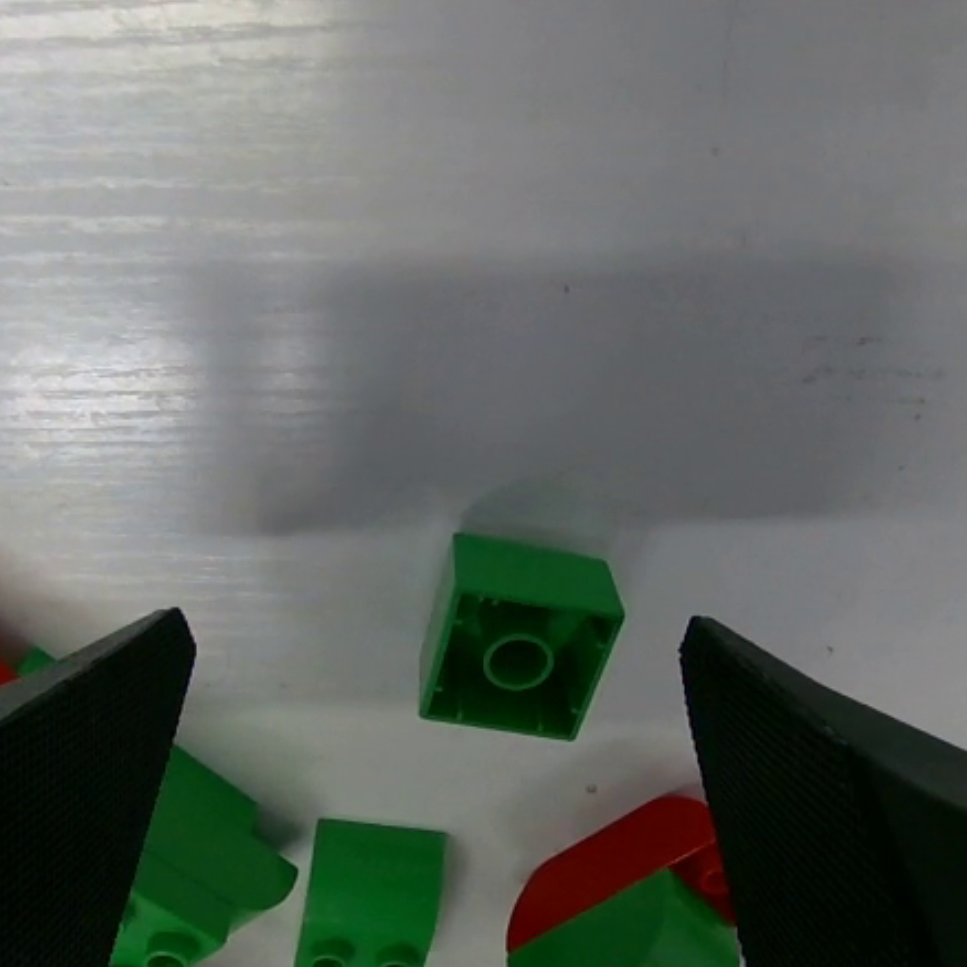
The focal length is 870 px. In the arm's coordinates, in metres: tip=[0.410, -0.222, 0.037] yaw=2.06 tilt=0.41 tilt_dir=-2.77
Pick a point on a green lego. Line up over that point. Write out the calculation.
Green lego: at (526, 619)
Spot straight below the gripper: (433, 600)
Gap right in the image ≈ 0.017 m
Gap up in the image ≈ -0.004 m
Image right, in the arm's axes = (cos(yaw), sin(yaw)) = (cos(2.06), sin(2.06)) = (-0.470, 0.883)
Image up, in the arm's axes = (-sin(yaw), cos(yaw)) = (-0.883, -0.470)
Move = gap right × image right + gap up × image up = 0.017 × (-0.470, 0.883) + (-0.004) × (-0.883, -0.470) = (-0.004, 0.017) m
New position = tip + move = (0.410, -0.222) + (-0.004, 0.017) = (0.406, -0.205) m
Length of the move = √((-0.004)² + 0.017²) = 0.017 m
Lined up already (within 0.02 m)? 0.017 < 0.02, so yes
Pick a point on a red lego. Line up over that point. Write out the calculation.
Red lego: at (670, 833)
Spot straight below the gripper: (433, 600)
Gap right in the image ≈ 0.053 m
Gap up in the image ≈ -0.070 m
Image right, in the arm's axes = (cos(yaw), sin(yaw)) = (cos(2.06), sin(2.06)) = (-0.470, 0.883)
Image up, in the arm's axes = (-sin(yaw), cos(yaw)) = (-0.883, -0.470)
Move = gap right × image right + gap up × image up = 0.053 × (-0.470, 0.883) + (-0.070) × (-0.883, -0.470) = (0.037, 0.080) m
New position = tip + move = (0.410, -0.222) + (0.037, 0.080) = (0.447, -0.142) m
Length of the move = √(0.037² + 0.080²) = 0.088 m
Lined up already (within 0.02 m)? 0.088 ≥ 0.02, so no
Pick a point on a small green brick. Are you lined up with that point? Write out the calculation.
Small green brick: at (654, 932)
Spot straight below the gripper: (433, 600)
Gap right in the image ≈ 0.046 m
Gap up in the image ≈ -0.079 m
Image right, in the arm's axes = (cos(yaw), sin(yaw)) = (cos(2.06), sin(2.06)) = (-0.470, 0.883)
Image up, in the arm's axes = (-sin(yaw), cos(yaw)) = (-0.883, -0.470)
Move = gap right × image right + gap up × image up = 0.046 × (-0.470, 0.883) + (-0.079) × (-0.883, -0.470) = (0.048, 0.078) m
New position = tip + move = (0.410, -0.222) + (0.048, 0.078) = (0.458, -0.144) m
Length of the move = √(0.048² + 0.078²) = 0.092 m
Lined up (within 0.02 m)? 0.092 ≥ 0.02, so no
